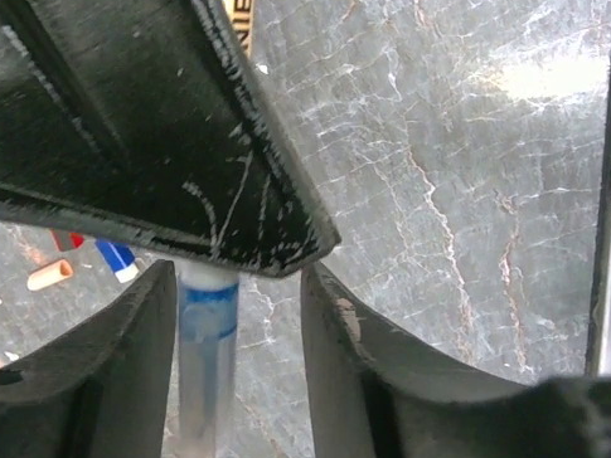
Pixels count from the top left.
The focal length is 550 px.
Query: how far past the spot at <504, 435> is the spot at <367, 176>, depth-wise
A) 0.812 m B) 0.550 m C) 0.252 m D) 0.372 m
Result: C)
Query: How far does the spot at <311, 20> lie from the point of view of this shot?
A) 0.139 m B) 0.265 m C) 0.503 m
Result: B)
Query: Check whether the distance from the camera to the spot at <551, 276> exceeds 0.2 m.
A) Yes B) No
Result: A)
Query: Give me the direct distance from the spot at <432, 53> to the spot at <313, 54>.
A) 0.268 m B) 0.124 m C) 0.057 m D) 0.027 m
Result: C)
